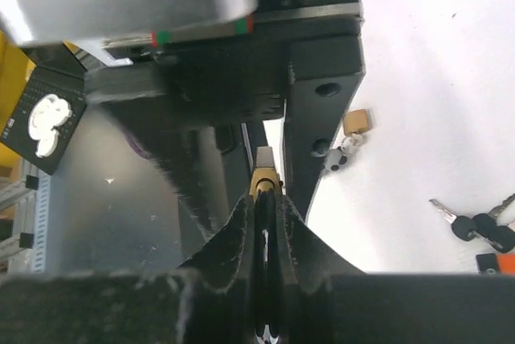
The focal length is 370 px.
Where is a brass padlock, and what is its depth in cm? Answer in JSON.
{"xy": [356, 121], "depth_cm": 43.8}
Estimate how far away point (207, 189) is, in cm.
15.5
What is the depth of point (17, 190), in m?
0.76
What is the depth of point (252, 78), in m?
0.13
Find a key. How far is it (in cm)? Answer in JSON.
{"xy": [463, 226], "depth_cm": 35.2}
